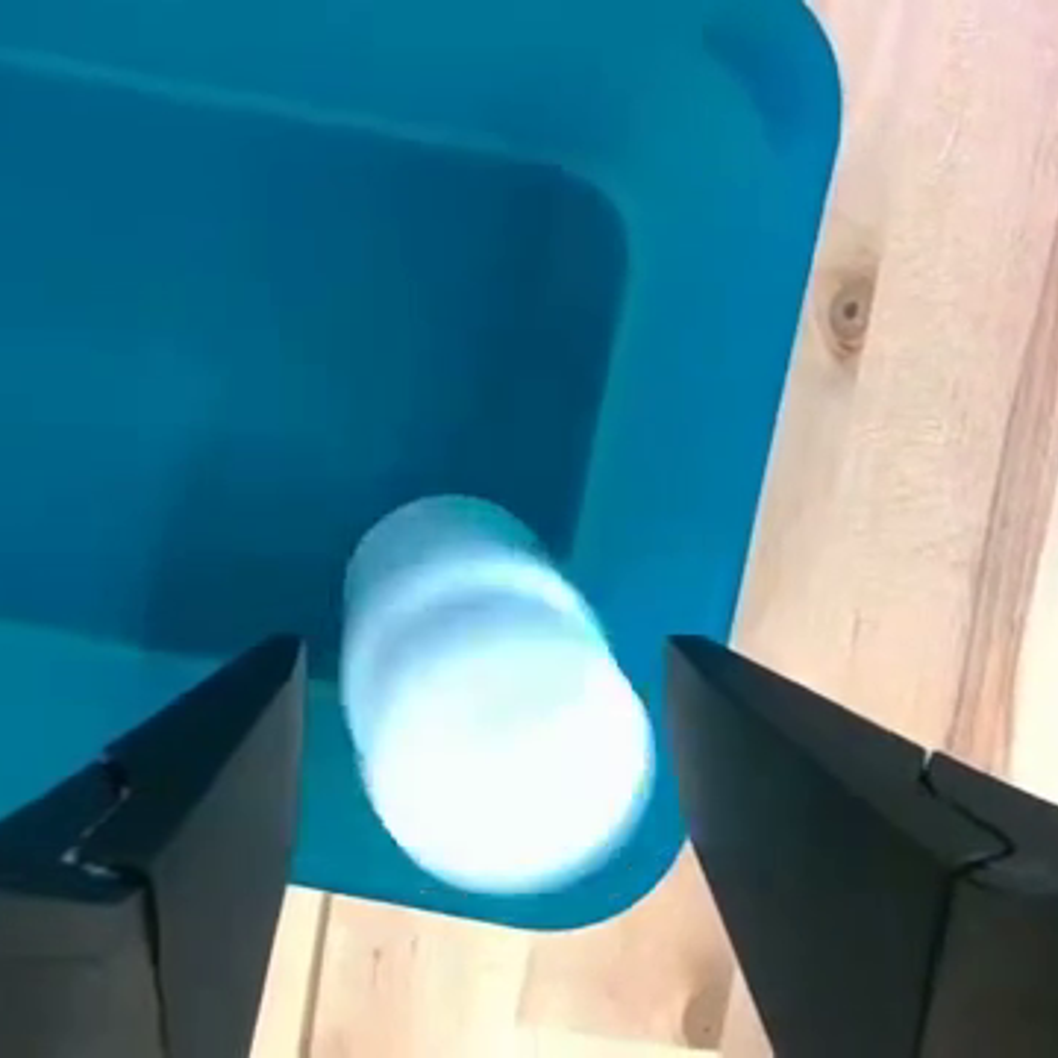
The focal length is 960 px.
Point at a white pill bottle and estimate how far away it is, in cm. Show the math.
Location: (489, 697)
Edge pixels: (357, 764), (603, 632)
Span in pixels = sqrt((603 - 357)^2 + (764 - 632)^2) = 279 px
Real span ≈ 3.1 cm
Distance from the camera = focal length * real span / span in pixels = 960 * 3.1 / 279 = 10.7 cm
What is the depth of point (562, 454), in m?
0.187
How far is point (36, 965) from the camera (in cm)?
4.5
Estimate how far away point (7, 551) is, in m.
0.190
